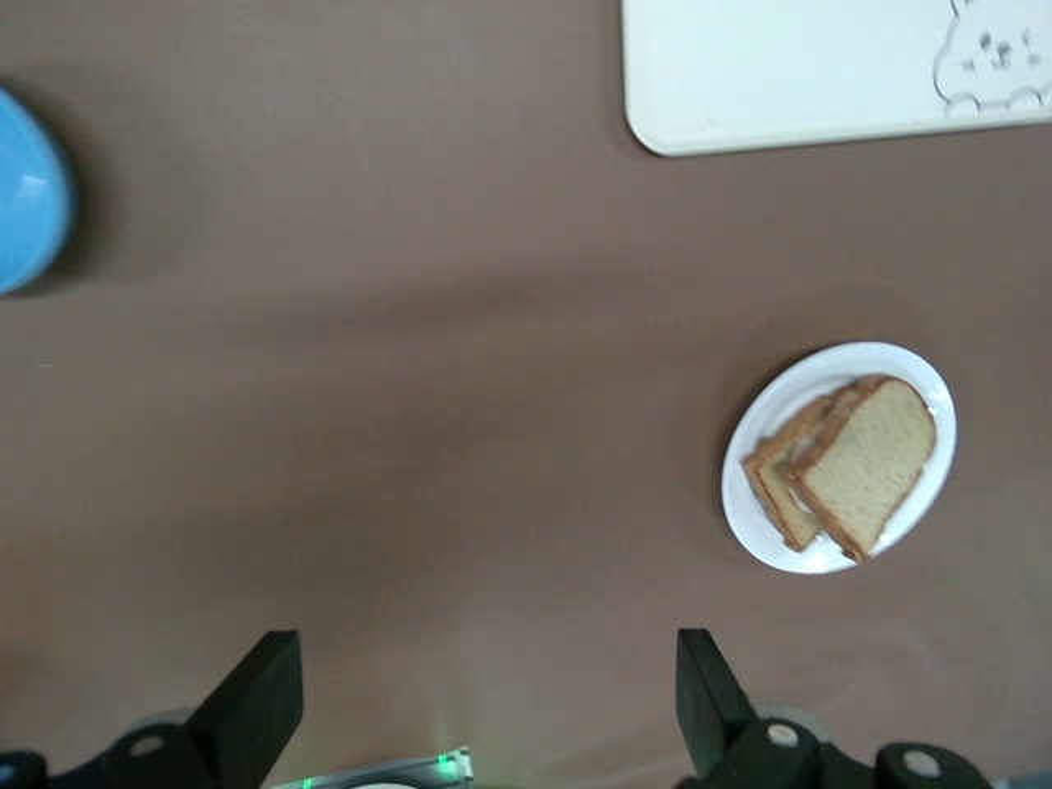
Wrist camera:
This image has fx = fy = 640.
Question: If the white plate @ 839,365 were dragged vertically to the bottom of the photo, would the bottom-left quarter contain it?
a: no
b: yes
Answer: a

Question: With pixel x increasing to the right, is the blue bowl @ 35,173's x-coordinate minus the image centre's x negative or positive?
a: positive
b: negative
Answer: b

